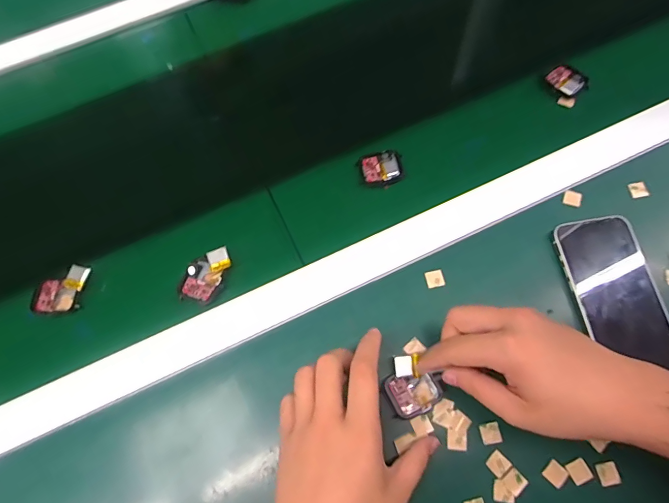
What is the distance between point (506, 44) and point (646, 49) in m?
0.275

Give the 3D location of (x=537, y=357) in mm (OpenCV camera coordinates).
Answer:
(129, 68, 254)

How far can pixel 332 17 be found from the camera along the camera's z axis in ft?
3.087

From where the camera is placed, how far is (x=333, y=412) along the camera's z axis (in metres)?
0.288

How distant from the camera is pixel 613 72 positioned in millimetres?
627

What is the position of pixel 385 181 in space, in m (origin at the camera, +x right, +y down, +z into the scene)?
(0.052, -0.071, 0.412)

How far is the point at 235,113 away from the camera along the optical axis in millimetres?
1049

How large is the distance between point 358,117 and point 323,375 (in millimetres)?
877

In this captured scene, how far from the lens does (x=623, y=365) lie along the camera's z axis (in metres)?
0.265

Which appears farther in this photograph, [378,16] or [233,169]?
[233,169]

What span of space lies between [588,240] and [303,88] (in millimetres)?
848

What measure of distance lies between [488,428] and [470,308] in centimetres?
11.3

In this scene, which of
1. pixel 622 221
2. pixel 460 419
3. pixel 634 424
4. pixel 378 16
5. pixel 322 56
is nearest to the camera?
pixel 634 424

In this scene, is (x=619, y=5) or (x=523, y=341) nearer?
(x=523, y=341)

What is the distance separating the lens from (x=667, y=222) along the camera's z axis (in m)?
0.386

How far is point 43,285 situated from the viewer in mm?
398

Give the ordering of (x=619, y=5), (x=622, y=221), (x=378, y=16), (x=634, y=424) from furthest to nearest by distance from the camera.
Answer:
1. (x=378, y=16)
2. (x=619, y=5)
3. (x=622, y=221)
4. (x=634, y=424)

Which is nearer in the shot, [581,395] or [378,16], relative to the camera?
[581,395]

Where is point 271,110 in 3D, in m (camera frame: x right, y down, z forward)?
(-0.163, -0.365, 1.063)

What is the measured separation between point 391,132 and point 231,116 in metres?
0.411

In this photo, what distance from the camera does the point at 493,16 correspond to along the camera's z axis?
2.559 feet

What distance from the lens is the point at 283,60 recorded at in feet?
3.346

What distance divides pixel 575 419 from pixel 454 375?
8.1 centimetres
